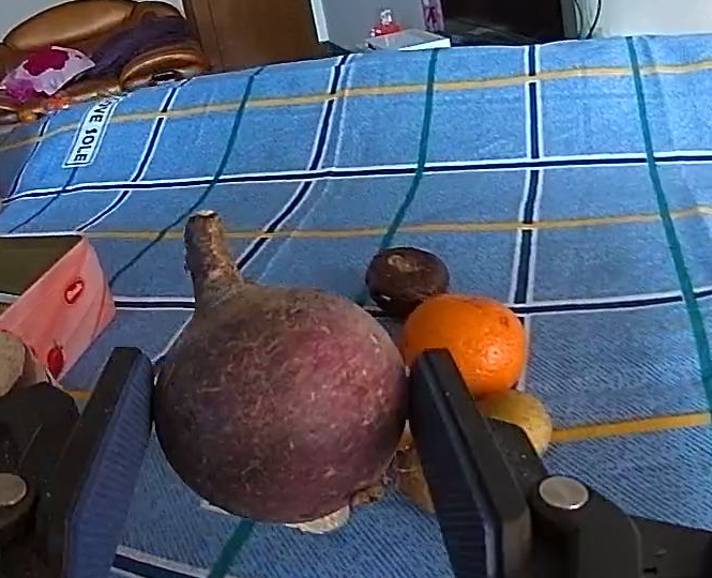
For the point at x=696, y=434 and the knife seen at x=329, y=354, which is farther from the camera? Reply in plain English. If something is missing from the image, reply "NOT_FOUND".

NOT_FOUND

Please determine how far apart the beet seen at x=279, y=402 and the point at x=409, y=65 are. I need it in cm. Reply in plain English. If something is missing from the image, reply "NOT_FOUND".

A string stretched from the beet seen at x=279, y=402 to the point at x=409, y=65 would measure 43.2cm.

